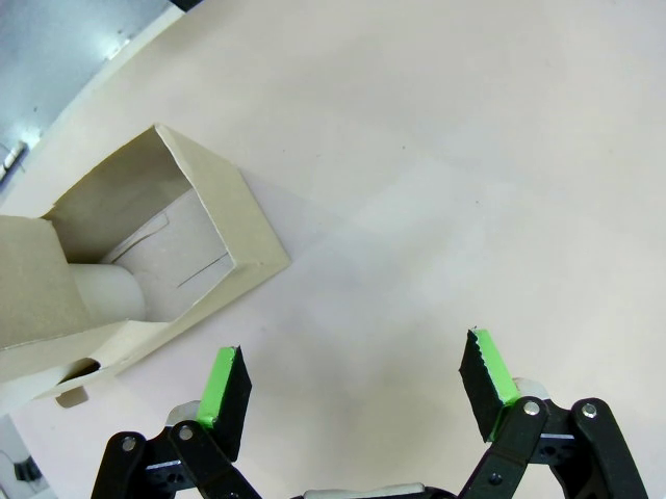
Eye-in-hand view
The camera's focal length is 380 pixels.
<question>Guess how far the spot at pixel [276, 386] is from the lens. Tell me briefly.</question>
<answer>24.4 cm, roughly.</answer>
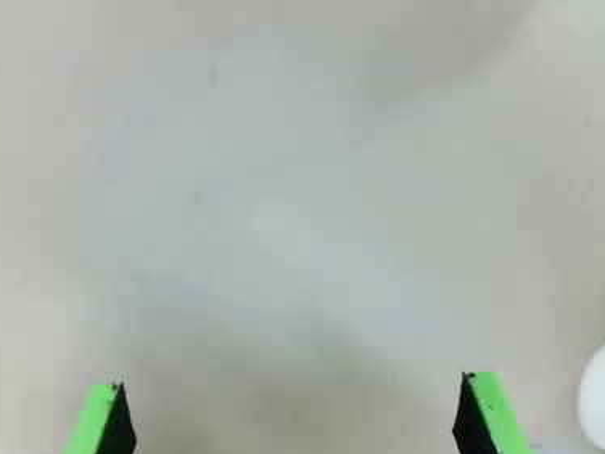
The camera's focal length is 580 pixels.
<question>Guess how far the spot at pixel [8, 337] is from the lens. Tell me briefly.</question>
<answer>22.5 cm, roughly.</answer>
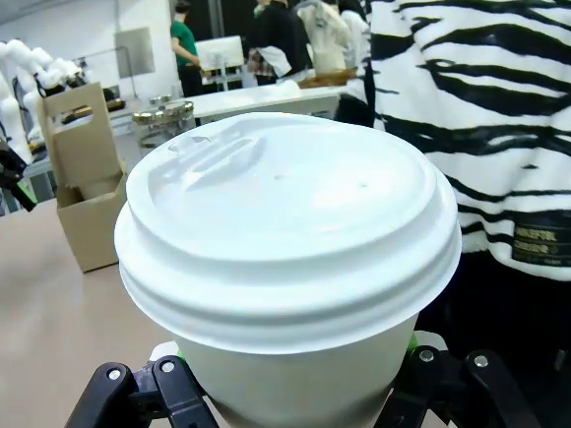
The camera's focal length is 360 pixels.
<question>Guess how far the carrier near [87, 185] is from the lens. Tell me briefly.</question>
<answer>46.4 cm, roughly.</answer>
